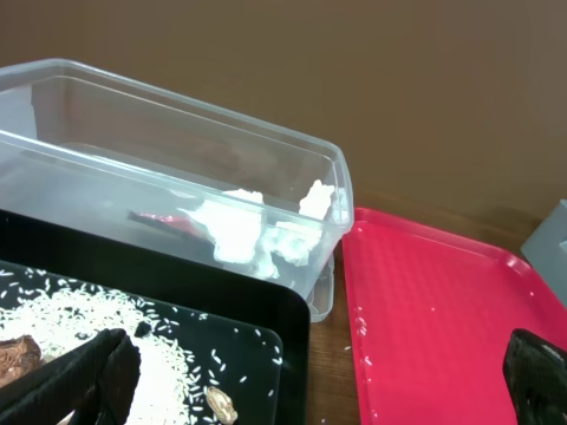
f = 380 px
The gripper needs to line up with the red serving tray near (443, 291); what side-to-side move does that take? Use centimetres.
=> right: 14.2 cm
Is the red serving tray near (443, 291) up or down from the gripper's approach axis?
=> down
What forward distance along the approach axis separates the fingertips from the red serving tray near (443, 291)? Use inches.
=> roughly 11.5 in
